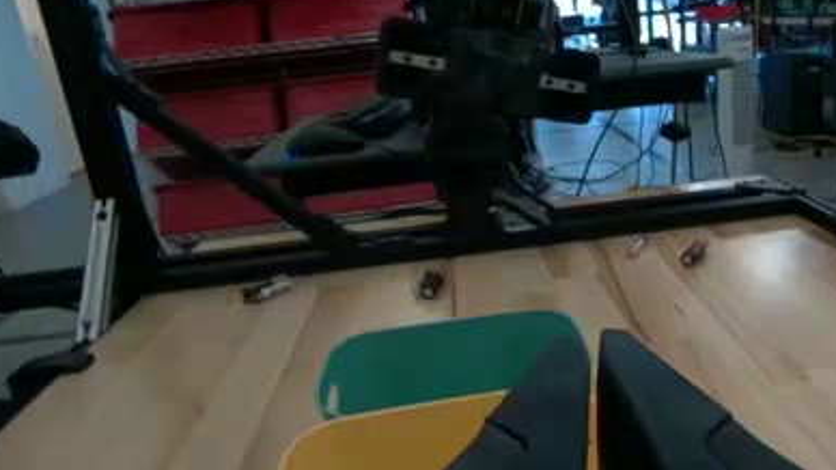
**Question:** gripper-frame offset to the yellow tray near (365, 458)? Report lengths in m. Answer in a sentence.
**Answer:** For the tool tip to get to the yellow tray, move it 0.083 m to the left, 0.171 m down and 0.197 m forward.

